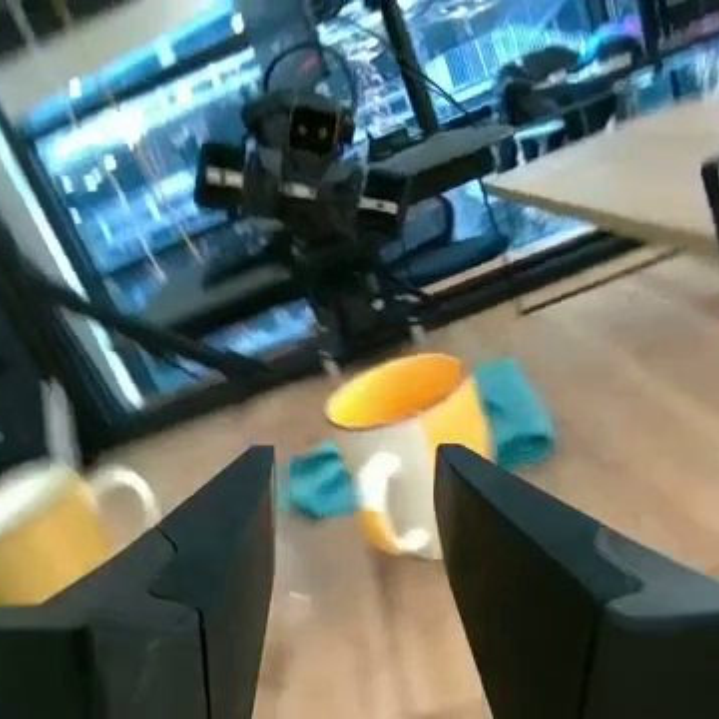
Q: From the camera's angle, does the cream-white mug at pixel (30,530) head right if it's pushed at the orange mug at pixel (406,444)?
A: yes
Q: If the orange mug at pixel (406,444) and the cream-white mug at pixel (30,530) traded places in a tray, with the cream-white mug at pixel (30,530) moving to where the orange mug at pixel (406,444) is, which way in the image would the cream-white mug at pixel (30,530) move, right or left?
A: right
